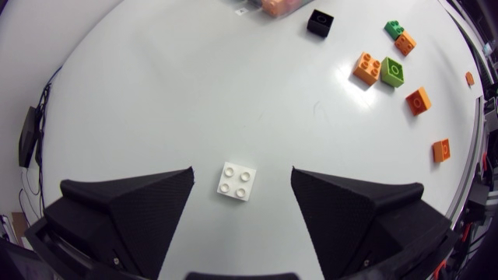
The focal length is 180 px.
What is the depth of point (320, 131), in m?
0.181
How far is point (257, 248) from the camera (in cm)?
15.9
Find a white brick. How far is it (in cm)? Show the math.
Location: (236, 181)
Edge pixels: (220, 176), (251, 185)
Span in pixels = sqrt((251 - 220)^2 + (185 - 176)^2) = 32 px
True span ≈ 3.2 cm
Distance from the camera = focal length * true span / span in pixels = 180 * 3.2 / 32 = 18.0 cm
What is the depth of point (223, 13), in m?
0.242
